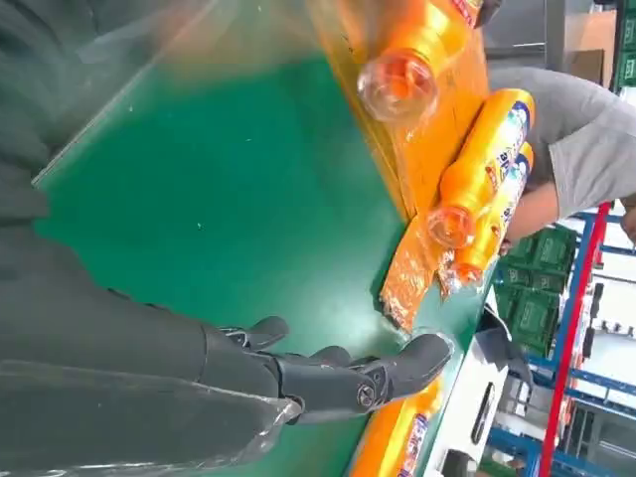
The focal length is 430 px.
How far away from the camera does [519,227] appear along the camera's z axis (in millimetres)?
829

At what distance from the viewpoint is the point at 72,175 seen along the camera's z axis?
219 mm

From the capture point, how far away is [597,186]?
76.1 centimetres

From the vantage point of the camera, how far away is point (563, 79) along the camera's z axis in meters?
0.792

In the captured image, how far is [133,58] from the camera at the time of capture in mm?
233

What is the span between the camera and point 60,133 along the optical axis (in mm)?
211

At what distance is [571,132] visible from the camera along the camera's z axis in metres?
0.764

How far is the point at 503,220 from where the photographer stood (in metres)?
0.642
